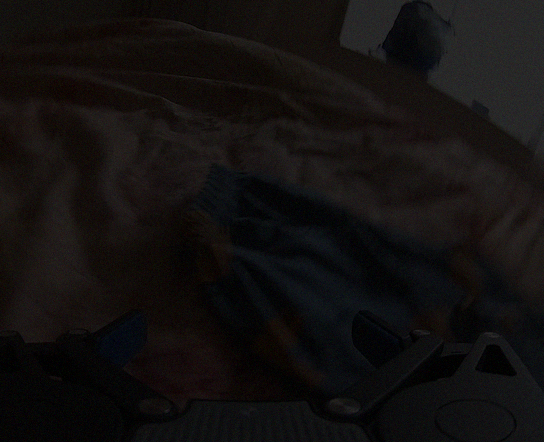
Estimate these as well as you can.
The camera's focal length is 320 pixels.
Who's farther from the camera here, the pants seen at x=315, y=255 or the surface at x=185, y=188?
the surface at x=185, y=188
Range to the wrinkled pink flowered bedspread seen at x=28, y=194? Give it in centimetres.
21.0 cm
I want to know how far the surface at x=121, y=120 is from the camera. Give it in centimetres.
32.1 cm
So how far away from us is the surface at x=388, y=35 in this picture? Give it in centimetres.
151.8 cm
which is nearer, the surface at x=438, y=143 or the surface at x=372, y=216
the surface at x=372, y=216
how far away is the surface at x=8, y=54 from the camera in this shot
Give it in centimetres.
36.7 cm
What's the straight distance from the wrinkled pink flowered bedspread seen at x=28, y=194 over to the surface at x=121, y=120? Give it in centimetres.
14.6 cm
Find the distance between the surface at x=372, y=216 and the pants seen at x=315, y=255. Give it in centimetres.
11.9 cm
